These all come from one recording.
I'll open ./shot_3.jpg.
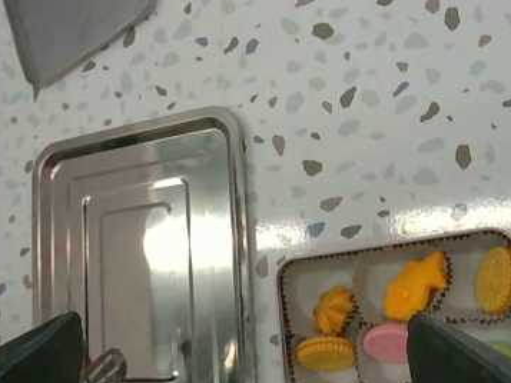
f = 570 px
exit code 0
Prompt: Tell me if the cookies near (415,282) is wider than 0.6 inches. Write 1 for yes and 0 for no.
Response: 1

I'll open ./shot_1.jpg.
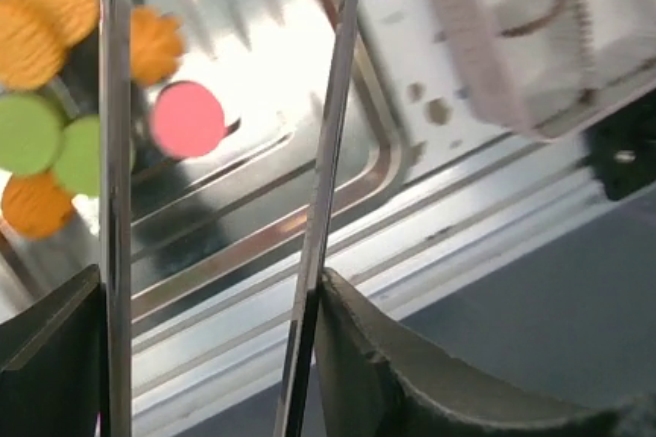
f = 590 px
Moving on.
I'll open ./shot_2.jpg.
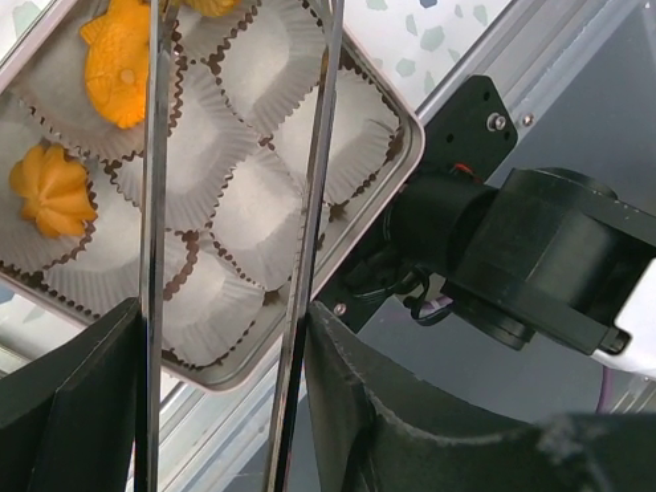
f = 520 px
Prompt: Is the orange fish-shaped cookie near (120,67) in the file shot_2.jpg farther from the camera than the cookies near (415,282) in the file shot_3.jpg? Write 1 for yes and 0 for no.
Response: 0

